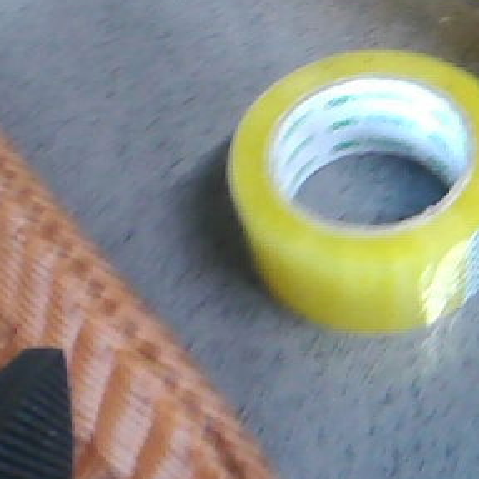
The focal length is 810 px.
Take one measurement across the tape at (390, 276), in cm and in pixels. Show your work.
Physical size ≈ 12.0 cm
Edges: (371, 52), (371, 331)
Size in the image = 331 − 52 = 279 px
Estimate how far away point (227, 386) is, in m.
0.321
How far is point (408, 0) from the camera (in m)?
0.446
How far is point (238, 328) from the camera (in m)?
0.336
